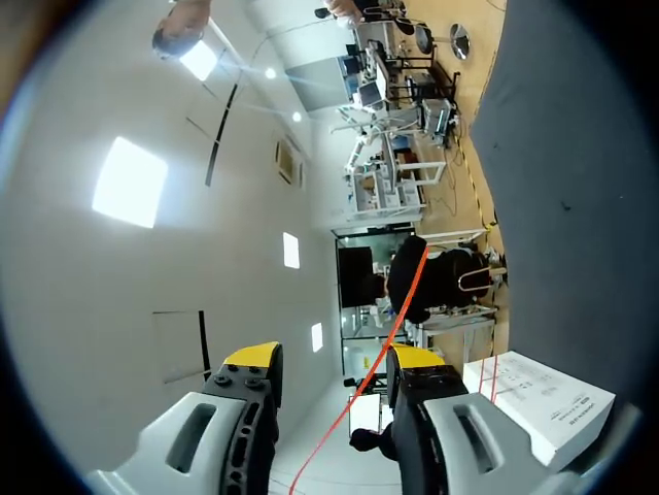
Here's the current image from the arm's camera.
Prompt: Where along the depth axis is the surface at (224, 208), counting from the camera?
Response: 221.8 cm from the camera.

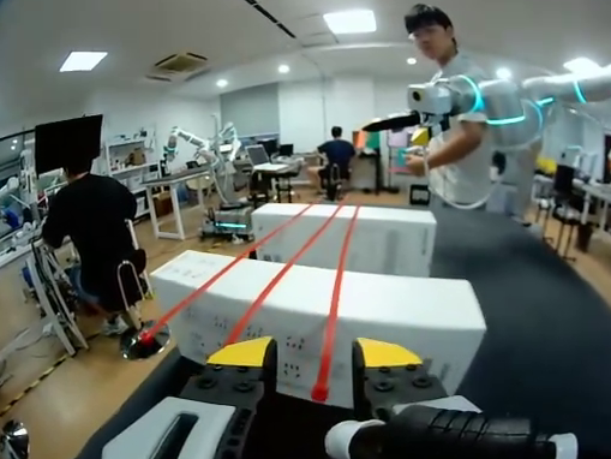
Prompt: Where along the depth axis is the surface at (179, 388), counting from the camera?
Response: 20.3 cm from the camera.

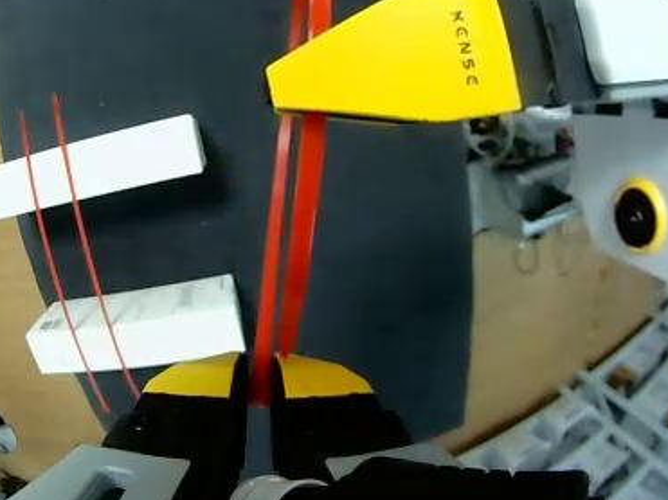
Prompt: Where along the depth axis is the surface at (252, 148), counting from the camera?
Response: 48.3 cm from the camera.

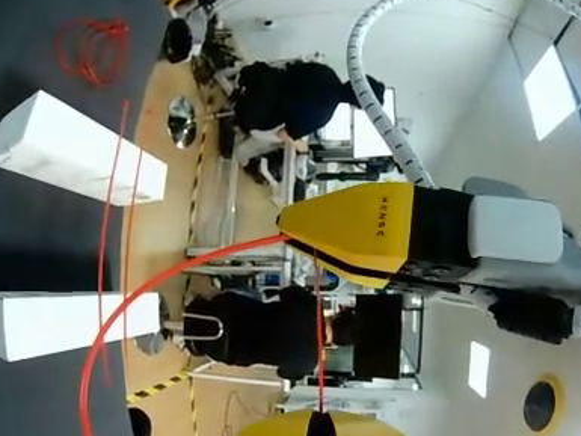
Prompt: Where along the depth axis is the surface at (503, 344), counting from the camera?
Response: 241.4 cm from the camera.

